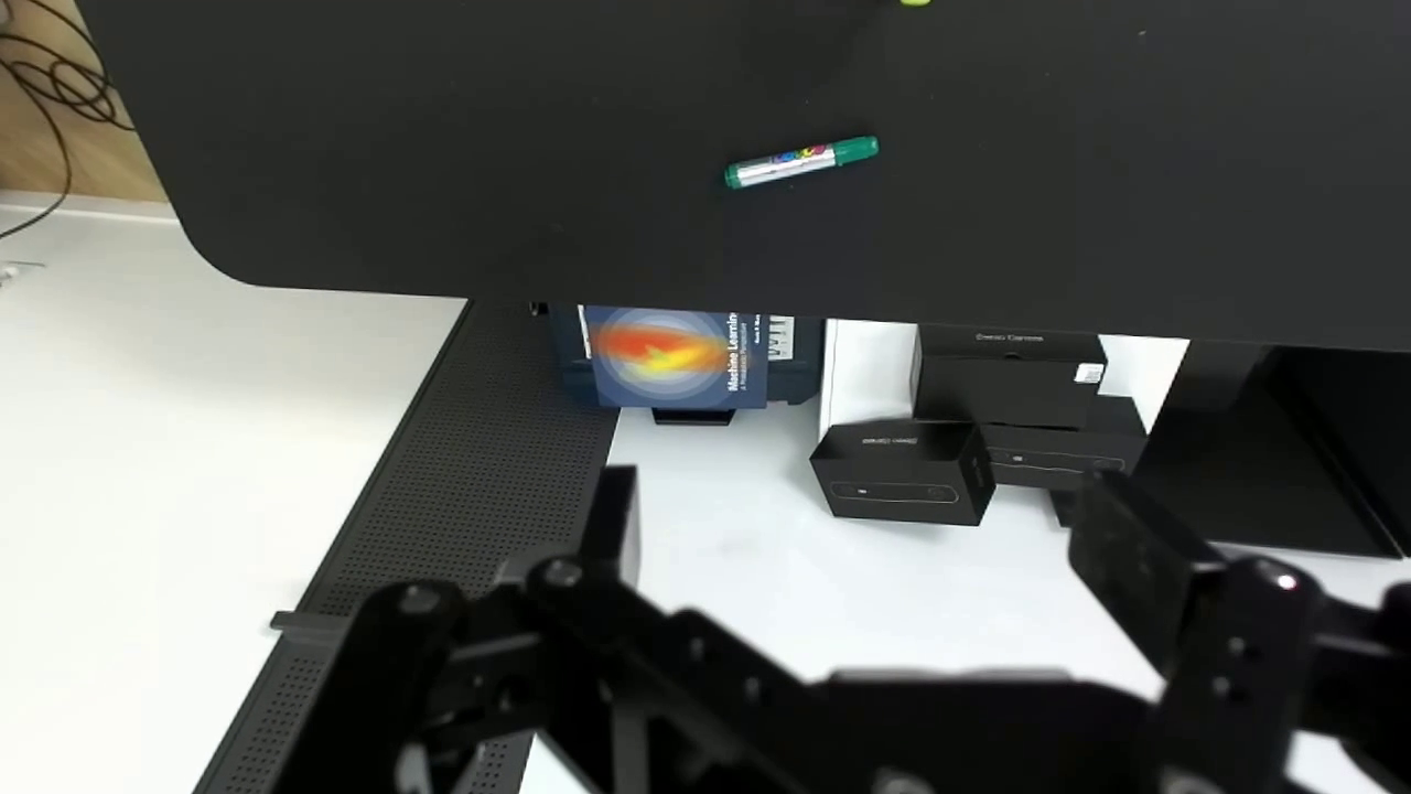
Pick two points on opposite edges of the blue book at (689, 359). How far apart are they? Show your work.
True size: about 23.4 cm
Edge pixels: (591, 355), (766, 363)
Size in pixels = sqrt((766 - 591)^2 + (363 - 355)^2) = 175 px
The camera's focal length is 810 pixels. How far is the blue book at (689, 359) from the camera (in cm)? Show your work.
Depth = focal length * true size / size in pixels = 810 * 23.4 / 175 = 108.3 cm
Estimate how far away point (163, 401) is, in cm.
122.2
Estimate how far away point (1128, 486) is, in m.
0.144
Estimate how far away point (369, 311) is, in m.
1.393
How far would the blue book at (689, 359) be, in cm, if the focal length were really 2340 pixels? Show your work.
Depth = focal length * true size / size in pixels = 2340 * 23.4 / 175 = 312.9 cm
